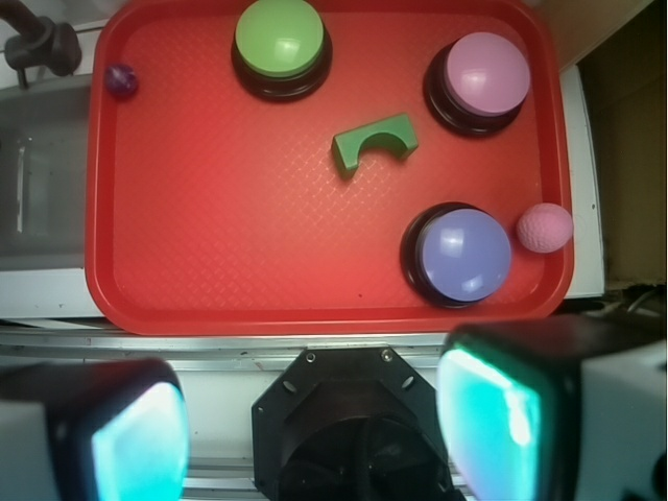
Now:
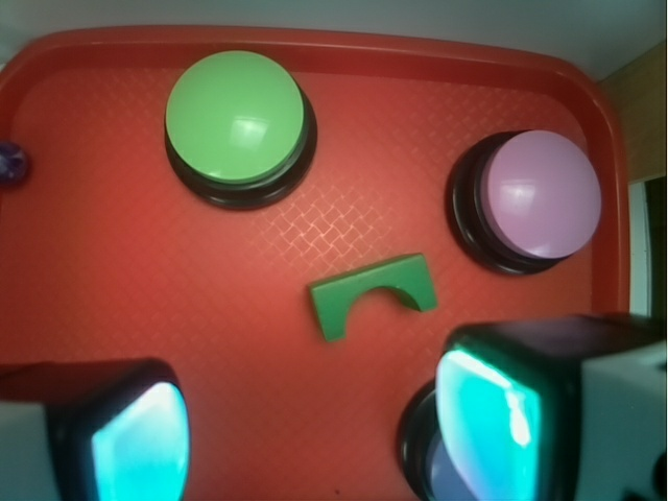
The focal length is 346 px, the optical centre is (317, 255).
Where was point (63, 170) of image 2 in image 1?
[160, 85]
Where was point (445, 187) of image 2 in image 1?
[423, 81]
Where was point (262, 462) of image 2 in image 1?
[306, 272]
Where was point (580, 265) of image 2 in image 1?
[528, 132]
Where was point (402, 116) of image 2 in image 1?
[390, 36]
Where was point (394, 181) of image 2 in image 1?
[386, 78]
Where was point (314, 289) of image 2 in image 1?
[336, 136]
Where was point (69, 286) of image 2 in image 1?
[168, 160]
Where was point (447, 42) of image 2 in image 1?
out of view
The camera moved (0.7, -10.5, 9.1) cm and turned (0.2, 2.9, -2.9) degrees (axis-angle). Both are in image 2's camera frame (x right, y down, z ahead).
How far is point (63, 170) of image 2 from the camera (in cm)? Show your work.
In image 1: (160, 85)
Lens distortion: too large to triangulate
Depth by eye ≈ 19.7 cm
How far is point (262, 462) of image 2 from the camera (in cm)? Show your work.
In image 1: (306, 272)
Lens distortion: too large to triangulate
Depth by eye ≈ 19.3 cm
